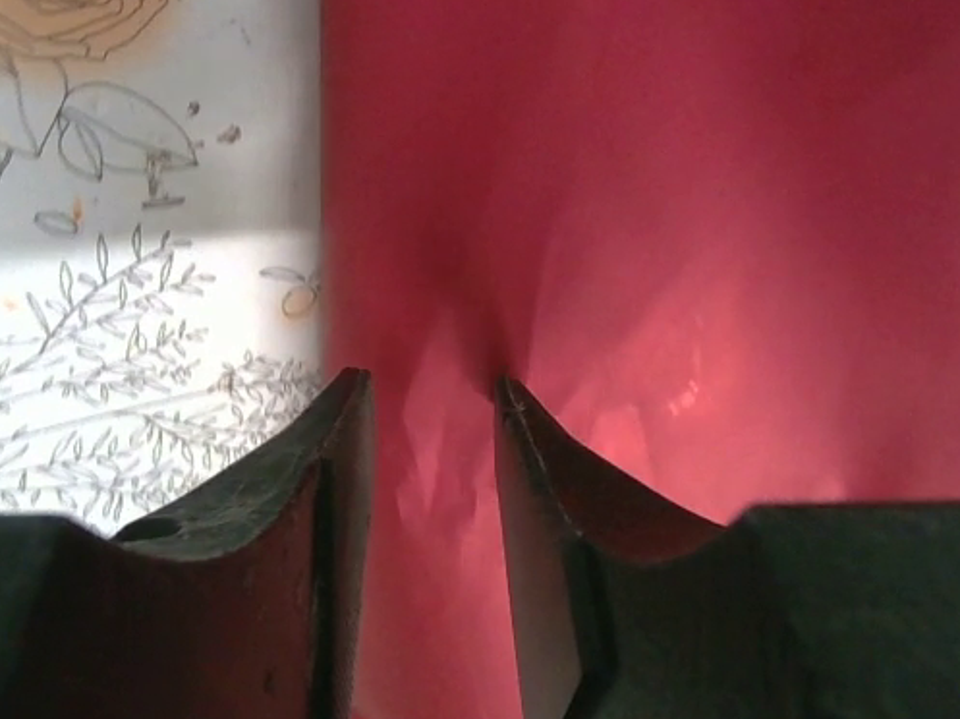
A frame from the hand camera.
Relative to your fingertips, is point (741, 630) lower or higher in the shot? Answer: Point (741, 630) is lower in the shot.
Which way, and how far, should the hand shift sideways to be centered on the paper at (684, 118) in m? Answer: To line the gripper up with the paper at (684, 118), it needs to move 0.053 m to the right.
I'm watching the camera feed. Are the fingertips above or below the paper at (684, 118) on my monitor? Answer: The fingertips appear below the paper at (684, 118) in the picture.
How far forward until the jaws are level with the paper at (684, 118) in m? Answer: The paper at (684, 118) lies ahead of the gripper tips, along the gripper axis, by 0.049 m.
